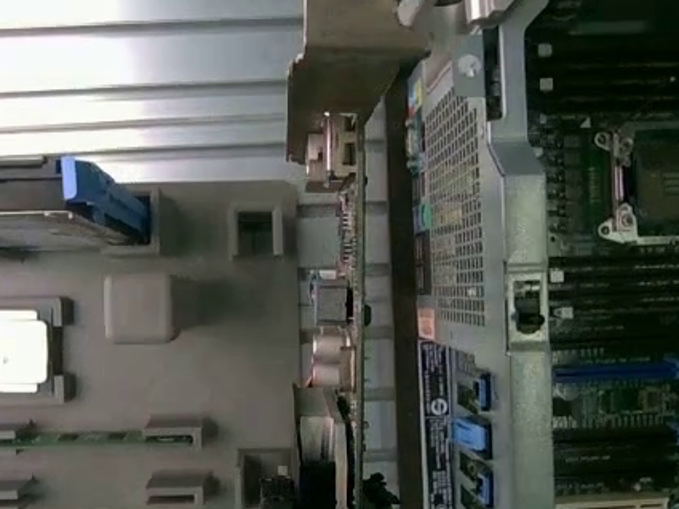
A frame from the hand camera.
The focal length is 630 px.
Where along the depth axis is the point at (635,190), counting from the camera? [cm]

40.1

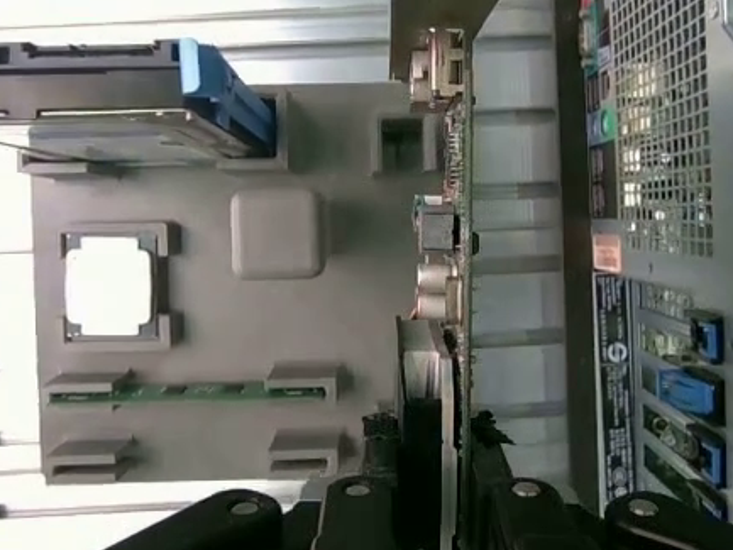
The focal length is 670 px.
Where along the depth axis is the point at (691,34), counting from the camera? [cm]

21.6

